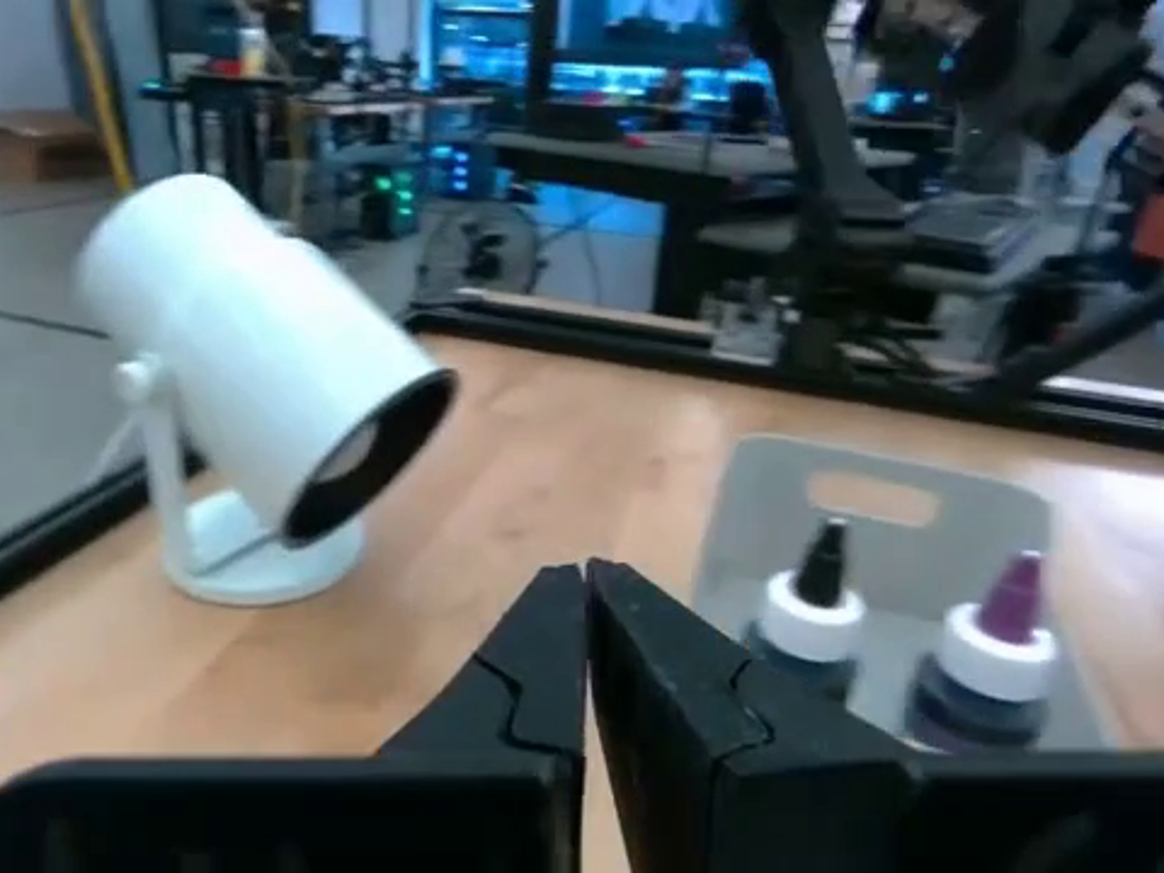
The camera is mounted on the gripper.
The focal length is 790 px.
**Sliding the grey tray at (x=925, y=558) straight sideways out of the frame, which way is the longer trip, right or left?**
left

**If this photo were mirrored left to right, would the purple-tipped bottle at (x=985, y=677) end up on the left half?**
yes

**If the image were rotated a full 360 degrees, which side would the large white cylinder at (x=316, y=398) be on, left or right?**
left

**If the grey tray at (x=925, y=558) were dragged vertically to the bottom of the photo, would the bottom-left quarter contain it?**
no

